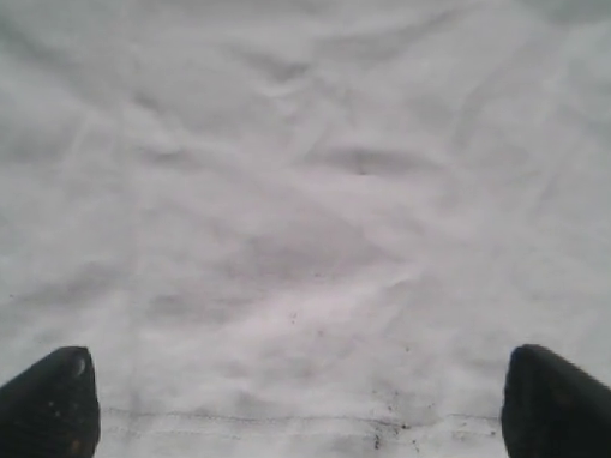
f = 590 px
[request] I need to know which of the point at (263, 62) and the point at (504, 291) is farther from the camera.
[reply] The point at (504, 291).
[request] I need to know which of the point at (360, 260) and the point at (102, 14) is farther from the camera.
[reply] The point at (360, 260).
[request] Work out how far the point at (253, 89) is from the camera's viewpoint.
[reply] Approximately 19.5cm.
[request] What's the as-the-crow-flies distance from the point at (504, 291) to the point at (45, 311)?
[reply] Approximately 16.9cm.
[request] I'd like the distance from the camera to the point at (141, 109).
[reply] Approximately 19.1cm.
